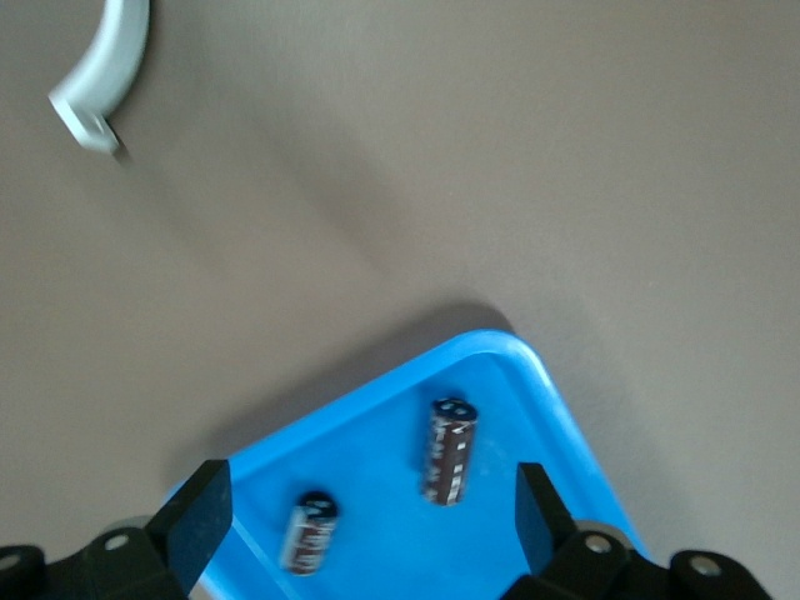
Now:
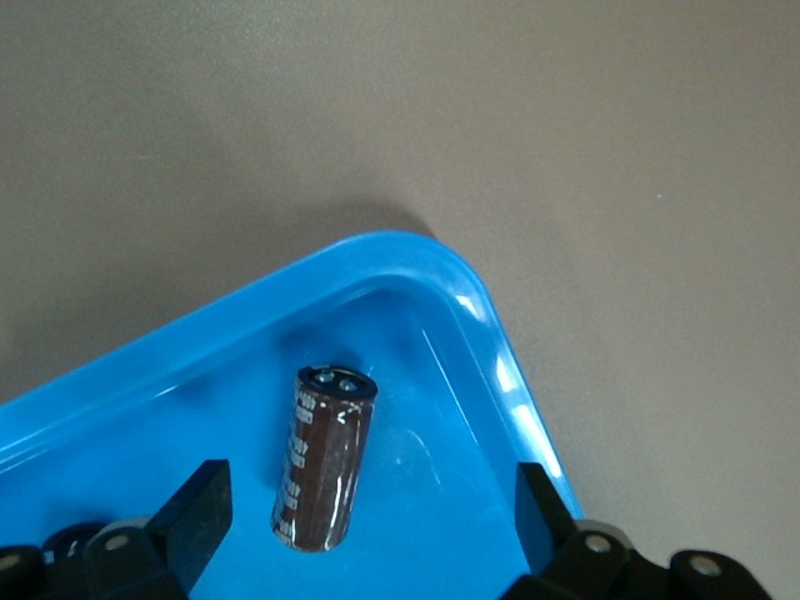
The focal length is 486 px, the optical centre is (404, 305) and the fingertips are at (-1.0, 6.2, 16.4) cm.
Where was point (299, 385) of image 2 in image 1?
[433, 413]
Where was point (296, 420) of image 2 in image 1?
[432, 432]
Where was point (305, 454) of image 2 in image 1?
[439, 451]
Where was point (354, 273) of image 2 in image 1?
[463, 353]
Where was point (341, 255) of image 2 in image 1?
[456, 344]
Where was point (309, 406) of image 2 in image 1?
[440, 425]
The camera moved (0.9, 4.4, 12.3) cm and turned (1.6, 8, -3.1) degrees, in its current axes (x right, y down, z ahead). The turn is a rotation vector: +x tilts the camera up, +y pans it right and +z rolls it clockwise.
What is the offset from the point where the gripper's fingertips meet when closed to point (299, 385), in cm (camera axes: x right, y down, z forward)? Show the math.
In image 1: (433, 413)
Lens distortion: small
Corrected for the turn = (433, 413) rotated by (-1.6, -8, 3.1) degrees = (359, 427)
Disparity in x = 359 - 299 = 60 px
Pixels from centre = 359 - 404 = -45 px
Depth = (focal length · move right - pixels from centre · move ahead) / disparity = (486 · 0.9 - (-45) · 12.3) / 60 = (437.4 - (-553.5)) / 60 = 990.9 / 60 = 16.5 cm
Right of the camera = (x - centre x) · depth / focal length = (299 - 404) · 16.5 / 486 = -3.6 cm
Down from the camera = (y - centre y) · depth / focal length = (385 - 305) · 16.5 / 486 = 2.7 cm
Offset = (right, down, depth) - fingertips = (-3.6, 2.7, 16.5) - (-1.0, 6.2, 16.4) = (-2.6, -3.5, 0.1) cm
Is that point where the fingertips would close? no
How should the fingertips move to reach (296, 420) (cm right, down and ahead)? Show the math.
In image 1: (432, 432)
Lens distortion: small
Corrected for the turn = (432, 432) rotated by (-1.6, -8, 3.1) degrees = (357, 446)
Disparity in x = 357 - 296 = 61 px
Pixels from centre = 357 - 404 = -47 px
Depth = (focal length · move right - pixels from centre · move ahead) / disparity = (486 · 0.9 - (-47) · 12.3) / 61 = (437.4 - (-578.1)) / 61 = 1015.5 / 61 = 16.6 cm
Right of the camera = (x - centre x) · depth / focal length = (296 - 404) · 16.6 / 486 = -3.7 cm
Down from the camera = (y - centre y) · depth / focal length = (420 - 305) · 16.6 / 486 = 3.9 cm
Offset = (right, down, depth) - fingertips = (-3.7, 3.9, 16.6) - (-1.0, 6.2, 16.4) = (-2.7, -2.3, 0.2) cm
Is that point where the fingertips would close? no
